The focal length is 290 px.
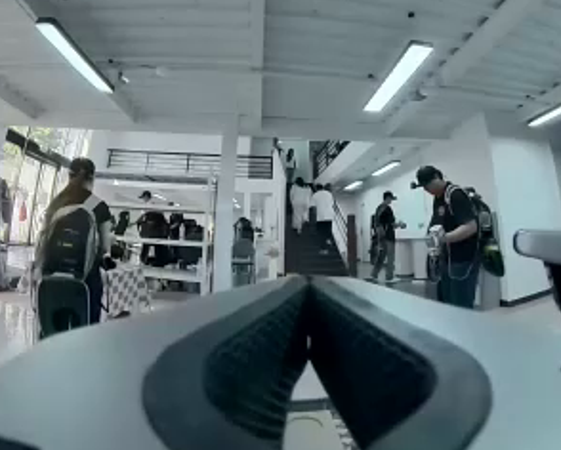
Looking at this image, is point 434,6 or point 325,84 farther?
point 325,84

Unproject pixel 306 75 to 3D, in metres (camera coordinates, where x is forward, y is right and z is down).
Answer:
(2.812, 0.265, -1.610)

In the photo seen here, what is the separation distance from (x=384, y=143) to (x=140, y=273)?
158.33 inches

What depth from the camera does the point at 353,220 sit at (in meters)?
5.425

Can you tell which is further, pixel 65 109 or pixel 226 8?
pixel 65 109

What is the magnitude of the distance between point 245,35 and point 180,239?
2.779 meters

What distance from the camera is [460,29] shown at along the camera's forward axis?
192.6 cm

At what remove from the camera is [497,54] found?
86.74 inches

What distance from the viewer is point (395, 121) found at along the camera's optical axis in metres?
3.817

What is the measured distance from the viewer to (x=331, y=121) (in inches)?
163.24

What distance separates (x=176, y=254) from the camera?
4351mm

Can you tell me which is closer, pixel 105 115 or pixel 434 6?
pixel 434 6

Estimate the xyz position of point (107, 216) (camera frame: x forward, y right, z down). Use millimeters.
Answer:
(1800, -1129, -9)

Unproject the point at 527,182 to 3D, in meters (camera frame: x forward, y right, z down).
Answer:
(3.433, 3.667, -0.415)

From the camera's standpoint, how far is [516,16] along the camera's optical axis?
1.478m

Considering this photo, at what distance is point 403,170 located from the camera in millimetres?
4814

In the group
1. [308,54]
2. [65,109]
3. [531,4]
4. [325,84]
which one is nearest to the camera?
[531,4]

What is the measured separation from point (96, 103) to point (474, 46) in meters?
4.888

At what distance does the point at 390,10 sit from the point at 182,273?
12.171 feet

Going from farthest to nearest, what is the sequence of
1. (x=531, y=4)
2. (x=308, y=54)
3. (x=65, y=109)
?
(x=65, y=109) → (x=308, y=54) → (x=531, y=4)

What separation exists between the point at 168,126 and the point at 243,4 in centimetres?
266.6

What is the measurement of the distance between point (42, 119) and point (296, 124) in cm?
419.7

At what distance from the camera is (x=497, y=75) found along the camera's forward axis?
2592 millimetres
